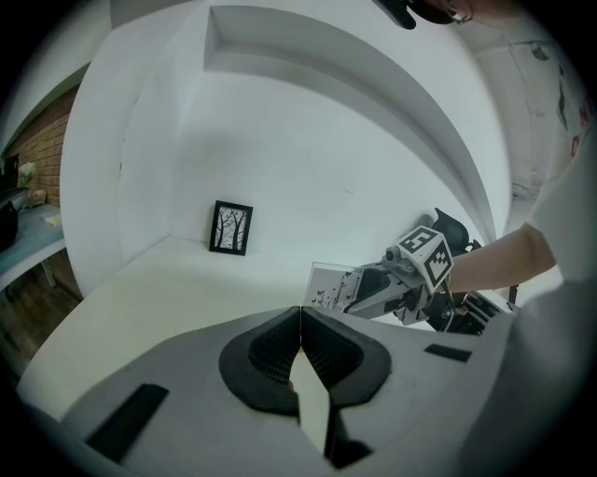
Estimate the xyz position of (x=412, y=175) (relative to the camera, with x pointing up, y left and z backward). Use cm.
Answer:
(27.7, -50.1, -50.0)

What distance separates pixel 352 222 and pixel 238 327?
0.503 m

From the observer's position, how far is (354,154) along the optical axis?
0.424 m

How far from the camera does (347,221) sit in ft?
1.637

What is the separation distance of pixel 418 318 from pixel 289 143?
20.55 inches

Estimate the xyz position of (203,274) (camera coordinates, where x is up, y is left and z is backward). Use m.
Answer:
(-0.121, 0.316, -0.402)

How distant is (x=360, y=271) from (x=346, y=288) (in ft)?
0.114

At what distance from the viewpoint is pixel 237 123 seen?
32.1 centimetres

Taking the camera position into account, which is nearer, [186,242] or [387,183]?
[186,242]

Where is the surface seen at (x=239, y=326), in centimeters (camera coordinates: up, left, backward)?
(-5.4, 3.7, -7.3)

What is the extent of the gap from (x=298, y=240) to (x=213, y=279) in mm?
318

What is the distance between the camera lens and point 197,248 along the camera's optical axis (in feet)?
1.267

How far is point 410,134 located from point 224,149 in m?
0.730

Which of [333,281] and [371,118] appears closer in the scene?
[333,281]

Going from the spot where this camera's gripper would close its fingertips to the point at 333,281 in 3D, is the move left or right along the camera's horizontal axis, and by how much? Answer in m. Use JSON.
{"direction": "right", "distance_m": 0.040}

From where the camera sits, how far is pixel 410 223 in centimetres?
58.0

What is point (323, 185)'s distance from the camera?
0.438m

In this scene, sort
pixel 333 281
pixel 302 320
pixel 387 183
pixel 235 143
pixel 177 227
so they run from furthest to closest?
1. pixel 387 183
2. pixel 177 227
3. pixel 235 143
4. pixel 333 281
5. pixel 302 320

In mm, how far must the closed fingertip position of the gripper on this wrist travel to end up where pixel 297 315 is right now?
17

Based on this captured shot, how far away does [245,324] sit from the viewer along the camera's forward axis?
7.5 cm

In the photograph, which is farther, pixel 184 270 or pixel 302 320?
pixel 184 270

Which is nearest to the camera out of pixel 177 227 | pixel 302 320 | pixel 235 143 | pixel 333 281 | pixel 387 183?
pixel 302 320

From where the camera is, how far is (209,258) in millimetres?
398

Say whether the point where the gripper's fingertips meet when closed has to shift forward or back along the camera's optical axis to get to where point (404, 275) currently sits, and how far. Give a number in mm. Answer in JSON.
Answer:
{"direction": "forward", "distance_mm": 73}

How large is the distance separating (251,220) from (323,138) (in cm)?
34.5

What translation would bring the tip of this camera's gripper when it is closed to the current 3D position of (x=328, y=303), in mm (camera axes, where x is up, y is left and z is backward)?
(-46, -35, -89)

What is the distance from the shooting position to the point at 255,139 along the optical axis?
34.9cm
